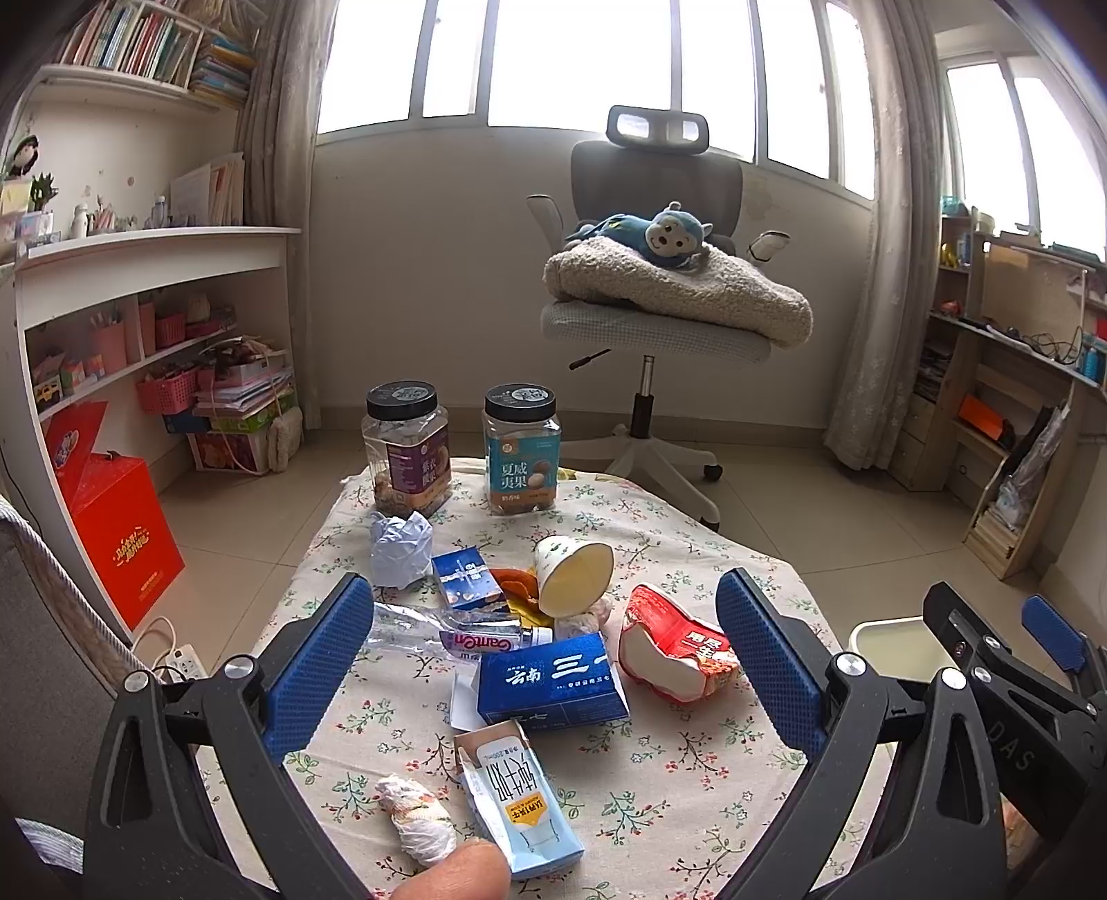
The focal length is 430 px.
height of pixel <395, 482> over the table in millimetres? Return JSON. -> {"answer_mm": 55}
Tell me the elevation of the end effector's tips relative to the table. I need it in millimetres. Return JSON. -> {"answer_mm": 240}
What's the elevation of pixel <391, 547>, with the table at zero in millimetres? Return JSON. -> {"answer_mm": 54}
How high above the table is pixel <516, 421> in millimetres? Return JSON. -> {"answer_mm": 134}
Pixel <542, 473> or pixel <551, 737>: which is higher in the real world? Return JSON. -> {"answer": "pixel <542, 473>"}
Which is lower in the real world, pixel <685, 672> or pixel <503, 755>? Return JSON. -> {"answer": "pixel <503, 755>"}
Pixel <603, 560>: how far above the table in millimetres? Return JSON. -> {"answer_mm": 77}
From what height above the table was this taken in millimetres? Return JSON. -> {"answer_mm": 329}
